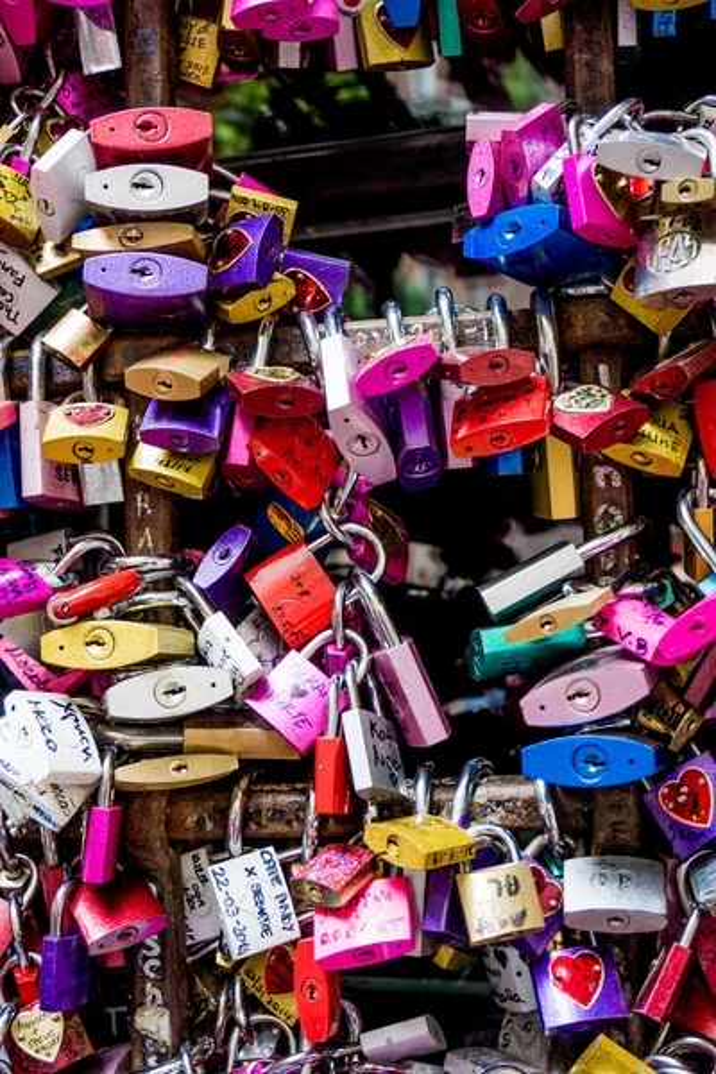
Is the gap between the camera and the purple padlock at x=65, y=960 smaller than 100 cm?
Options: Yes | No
Yes
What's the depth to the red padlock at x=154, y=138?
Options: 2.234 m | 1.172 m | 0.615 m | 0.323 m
0.615 m
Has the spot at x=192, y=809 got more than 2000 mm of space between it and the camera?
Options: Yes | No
No
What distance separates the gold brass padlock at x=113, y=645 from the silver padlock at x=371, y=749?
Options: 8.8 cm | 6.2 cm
8.8 cm
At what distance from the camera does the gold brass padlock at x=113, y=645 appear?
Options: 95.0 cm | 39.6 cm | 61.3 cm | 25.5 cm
61.3 cm
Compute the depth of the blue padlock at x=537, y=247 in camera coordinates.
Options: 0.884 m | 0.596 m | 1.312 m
0.596 m
